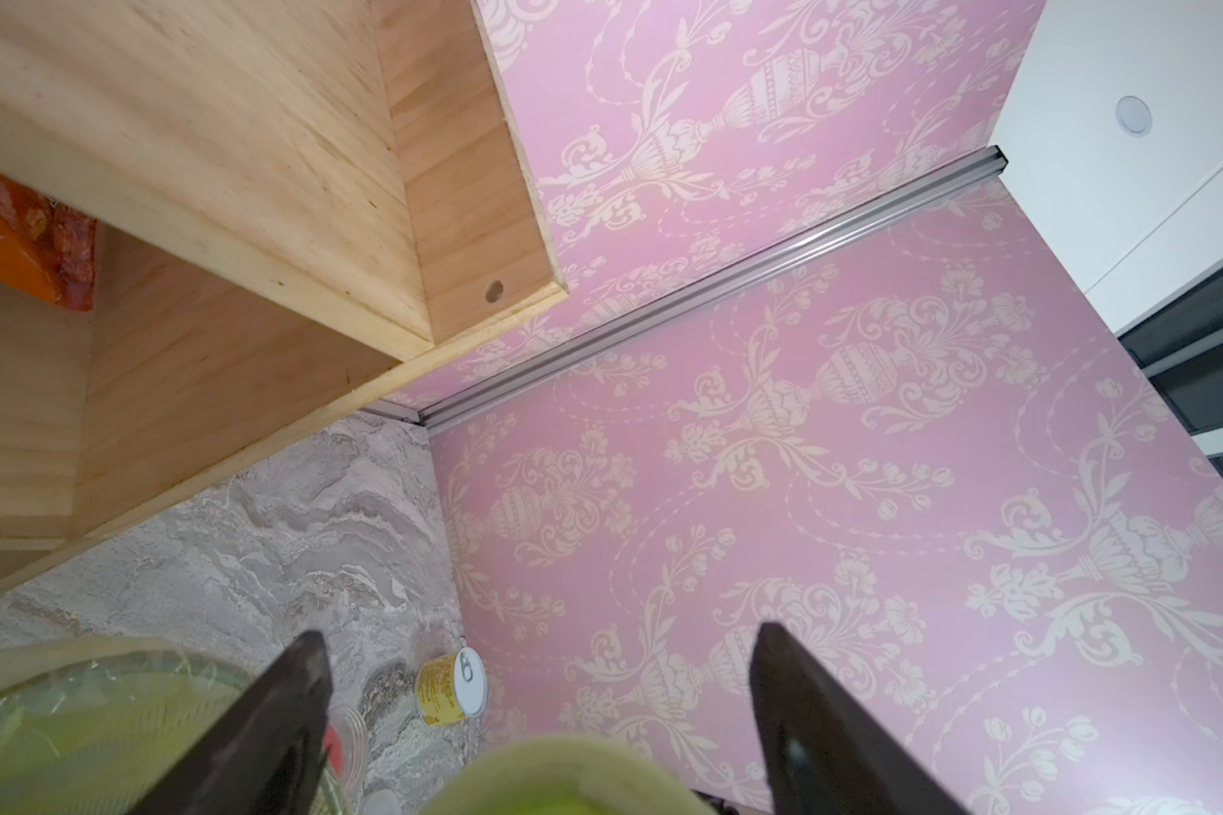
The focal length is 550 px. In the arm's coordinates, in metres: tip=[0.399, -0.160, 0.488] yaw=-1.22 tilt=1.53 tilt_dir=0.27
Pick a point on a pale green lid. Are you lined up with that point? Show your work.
Pale green lid: pixel (571, 792)
Going straight down, the gripper lands at: (348, 719)
Offset right in the image: about 0.020 m
Offset up in the image: about -0.012 m
Image right, in the arm's axes = (cos(yaw), sin(yaw)) = (cos(-1.22), sin(-1.22)) = (0.344, -0.939)
Image up, in the arm's axes = (-sin(yaw), cos(yaw)) = (0.939, 0.344)
Move = offset right * image right + offset up * image up = 0.020 * (0.344, -0.939) + (-0.012) * (0.939, 0.344) = (-0.004, -0.023) m
Goal = tip + move = (0.399, -0.160) + (-0.004, -0.023) = (0.395, -0.183) m
Length of the move = sqrt((-0.004)^2 + (-0.023)^2) = 0.023 m
Lined up (within 0.02 m)? 0.023 >= 0.02, so no
